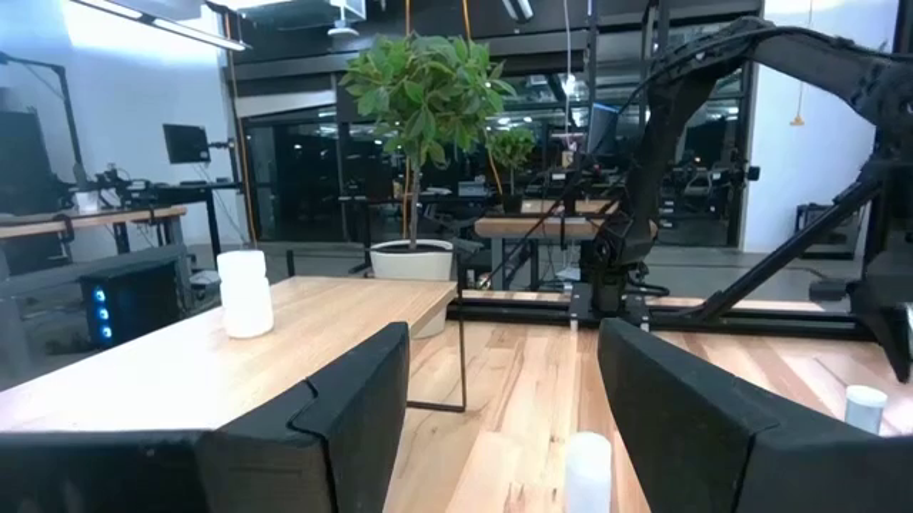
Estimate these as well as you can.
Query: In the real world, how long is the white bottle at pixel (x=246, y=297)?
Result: Roughly 62 millimetres.
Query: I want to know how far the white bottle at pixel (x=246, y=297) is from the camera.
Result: About 330 millimetres from the camera.
